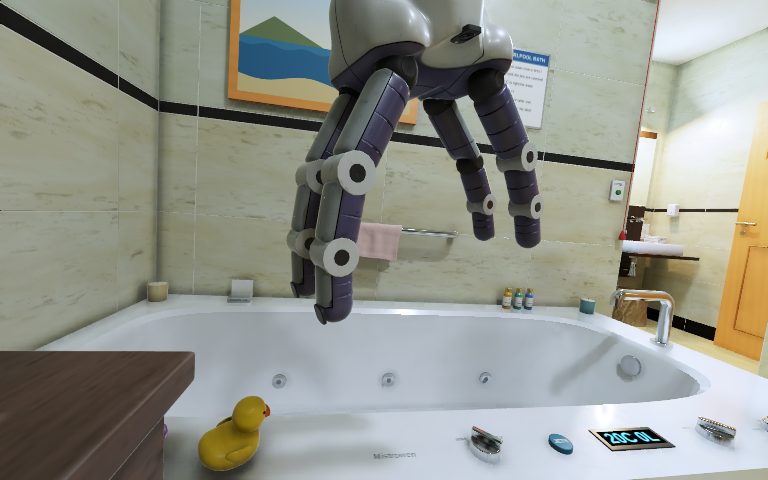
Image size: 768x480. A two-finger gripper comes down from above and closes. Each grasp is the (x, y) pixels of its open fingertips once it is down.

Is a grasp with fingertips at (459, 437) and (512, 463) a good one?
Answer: Yes

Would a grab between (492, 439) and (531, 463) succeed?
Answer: No

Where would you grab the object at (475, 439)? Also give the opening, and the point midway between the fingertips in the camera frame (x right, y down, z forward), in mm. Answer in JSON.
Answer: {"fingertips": [[467, 436], [504, 462]], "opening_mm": 59, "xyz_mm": [151, 313, 432]}

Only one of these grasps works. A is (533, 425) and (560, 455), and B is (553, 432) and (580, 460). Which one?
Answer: B

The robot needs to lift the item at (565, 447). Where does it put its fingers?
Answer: [[553, 430], [568, 463]]

